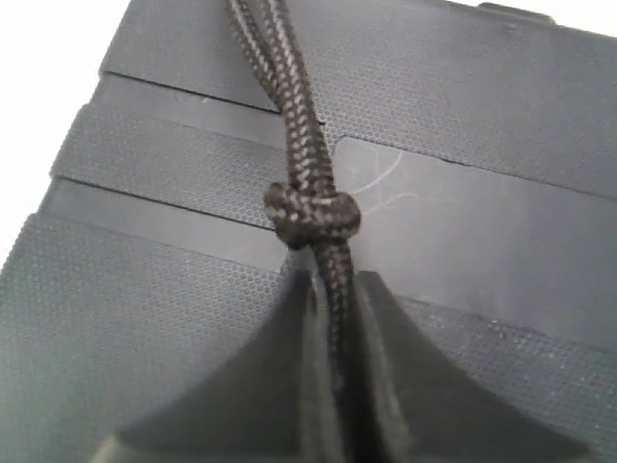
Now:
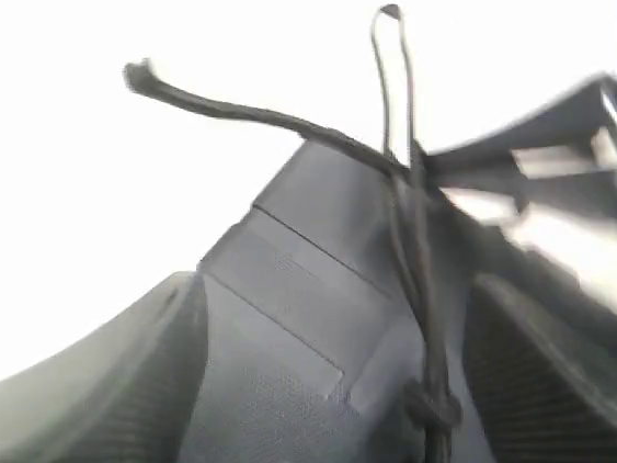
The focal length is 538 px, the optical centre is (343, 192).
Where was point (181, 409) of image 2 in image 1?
on the gripper
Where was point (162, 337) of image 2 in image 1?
on the gripper
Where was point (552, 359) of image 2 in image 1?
on the gripper
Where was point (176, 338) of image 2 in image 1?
on the gripper
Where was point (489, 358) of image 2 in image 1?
on the gripper
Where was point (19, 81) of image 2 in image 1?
out of view
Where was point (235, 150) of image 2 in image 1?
[93, 61]
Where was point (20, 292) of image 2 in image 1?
out of view
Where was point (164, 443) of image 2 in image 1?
on the gripper
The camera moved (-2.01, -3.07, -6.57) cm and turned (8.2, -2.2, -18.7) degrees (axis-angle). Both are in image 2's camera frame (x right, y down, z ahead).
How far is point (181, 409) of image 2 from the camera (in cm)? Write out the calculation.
In image 1: it moves with the camera, so can't triangulate
Depth by eye ≈ 10.4 cm
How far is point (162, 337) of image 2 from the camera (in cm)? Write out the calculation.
In image 1: it moves with the camera, so can't triangulate
Depth by eye ≈ 9.1 cm
